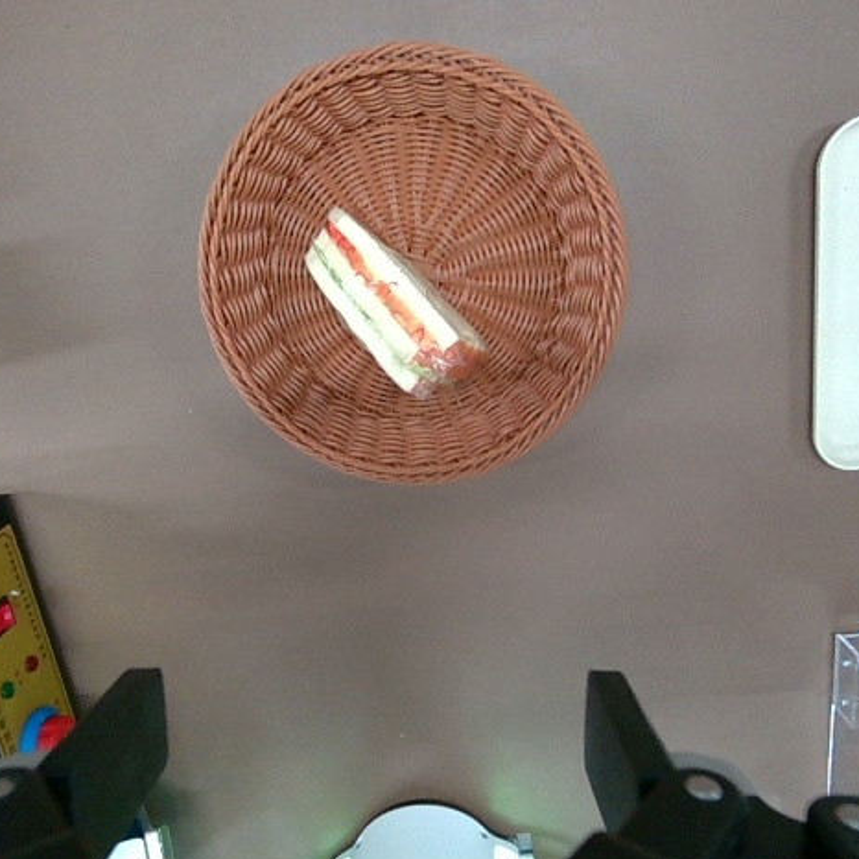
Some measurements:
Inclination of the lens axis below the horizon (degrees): 73
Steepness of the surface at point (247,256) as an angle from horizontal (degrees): 61
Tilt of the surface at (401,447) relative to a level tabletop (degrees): 55
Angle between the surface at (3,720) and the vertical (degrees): 0
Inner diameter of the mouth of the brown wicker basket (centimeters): 27.4
